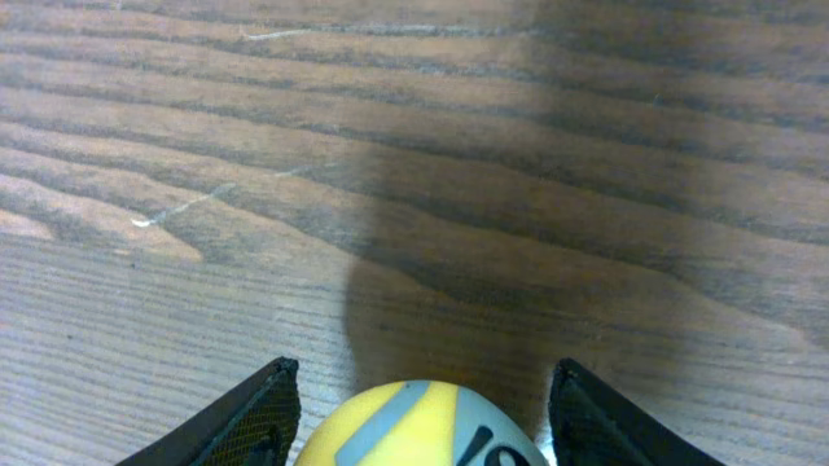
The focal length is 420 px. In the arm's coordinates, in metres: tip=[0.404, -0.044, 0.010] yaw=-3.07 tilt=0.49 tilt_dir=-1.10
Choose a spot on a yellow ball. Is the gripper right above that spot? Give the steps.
Yellow ball: pixel (419, 422)
Going straight down, the gripper lands at: (413, 382)
Offset right in the picture ≈ 0.005 m
Offset up in the picture ≈ -0.001 m
Picture right, in the arm's axes = (cos(yaw), sin(yaw)) = (cos(-3.07), sin(-3.07)) = (-0.997, -0.072)
Picture up, in the arm's axes = (-sin(yaw), cos(yaw)) = (0.072, -0.997)
Move = offset right × picture right + offset up × picture up = 0.005 × (-0.997, -0.072) + (-0.001) × (0.072, -0.997) = (-0.005, 0.001) m
Goal = tip + move = (0.404, -0.044) + (-0.005, 0.001) = (0.399, -0.043) m
Distance to move = √((-0.005)² + 0.001²) = 0.005 m
Lined up (within 0.02 m)? 0.005 < 0.02, so yes
